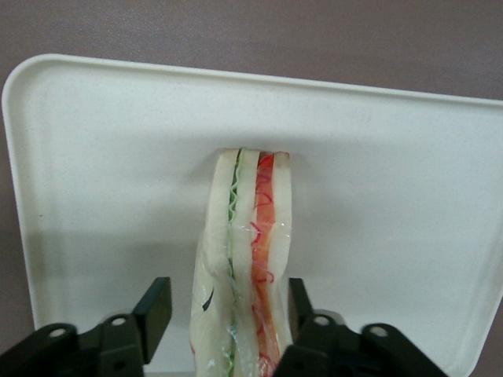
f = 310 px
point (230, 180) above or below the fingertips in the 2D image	Above.
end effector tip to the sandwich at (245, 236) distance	30 millimetres.
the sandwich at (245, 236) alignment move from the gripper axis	Right 8 millimetres, up 27 millimetres.
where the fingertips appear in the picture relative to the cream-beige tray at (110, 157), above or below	Below.
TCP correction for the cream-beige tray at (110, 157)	Left 83 millimetres, up 68 millimetres.
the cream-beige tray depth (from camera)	203 millimetres.
